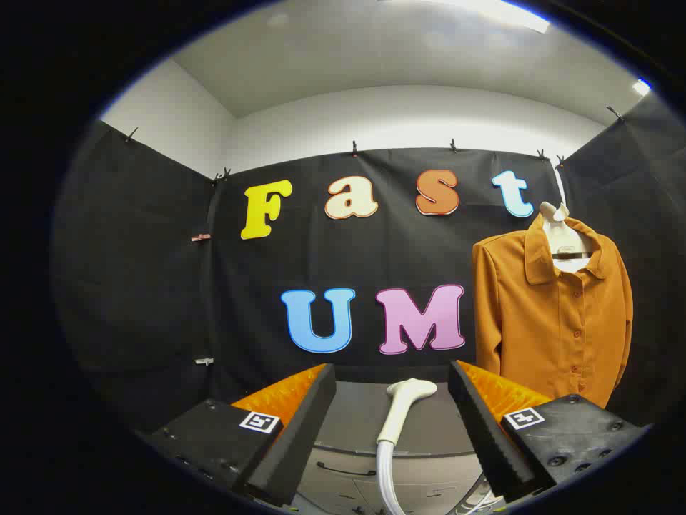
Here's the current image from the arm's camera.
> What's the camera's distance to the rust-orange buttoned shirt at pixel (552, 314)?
About 298 mm.
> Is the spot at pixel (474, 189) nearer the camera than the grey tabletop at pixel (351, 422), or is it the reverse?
The grey tabletop at pixel (351, 422).
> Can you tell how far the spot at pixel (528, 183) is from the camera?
About 869 mm.
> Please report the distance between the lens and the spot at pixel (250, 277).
About 1019 mm.
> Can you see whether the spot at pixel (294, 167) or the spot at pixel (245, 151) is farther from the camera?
The spot at pixel (245, 151).
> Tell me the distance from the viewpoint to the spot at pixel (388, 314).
About 874 mm.
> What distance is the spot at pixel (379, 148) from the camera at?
About 1061 mm.
